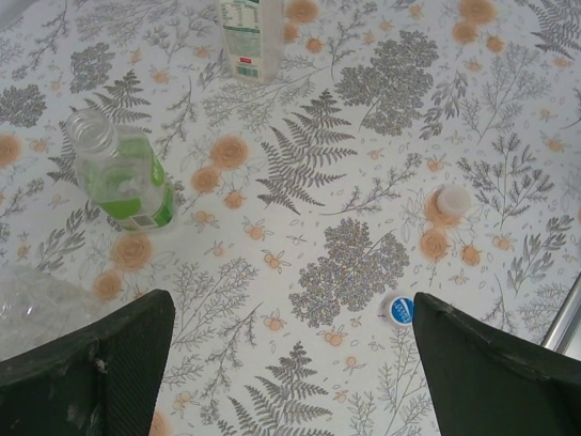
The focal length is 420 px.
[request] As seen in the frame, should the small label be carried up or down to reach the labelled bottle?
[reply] up
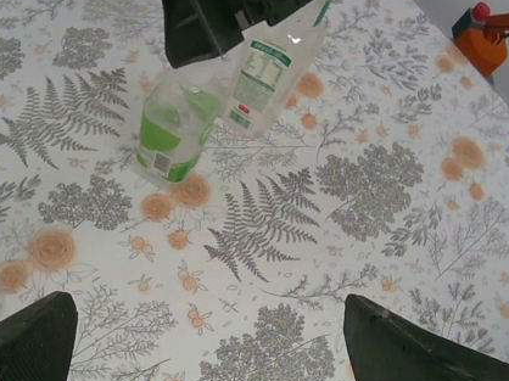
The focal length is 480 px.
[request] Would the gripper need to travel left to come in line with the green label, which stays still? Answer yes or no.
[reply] No.
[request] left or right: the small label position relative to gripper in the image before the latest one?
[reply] right
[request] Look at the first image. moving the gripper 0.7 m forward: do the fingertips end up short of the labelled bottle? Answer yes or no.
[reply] No.
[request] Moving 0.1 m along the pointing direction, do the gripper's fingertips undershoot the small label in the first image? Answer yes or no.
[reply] Yes.
